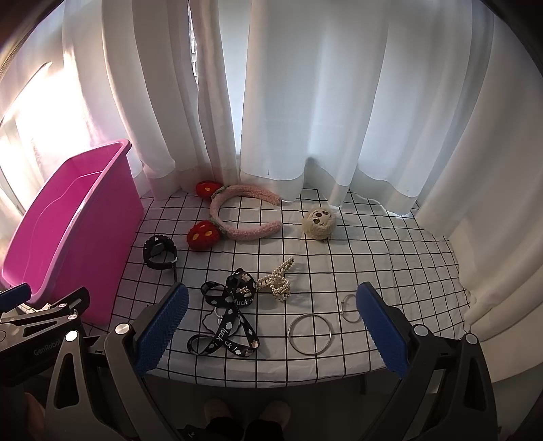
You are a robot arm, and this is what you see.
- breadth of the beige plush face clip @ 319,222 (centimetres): 7
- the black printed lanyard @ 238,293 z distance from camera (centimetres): 34
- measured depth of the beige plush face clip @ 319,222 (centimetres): 40
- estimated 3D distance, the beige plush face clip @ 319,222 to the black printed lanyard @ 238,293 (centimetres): 20
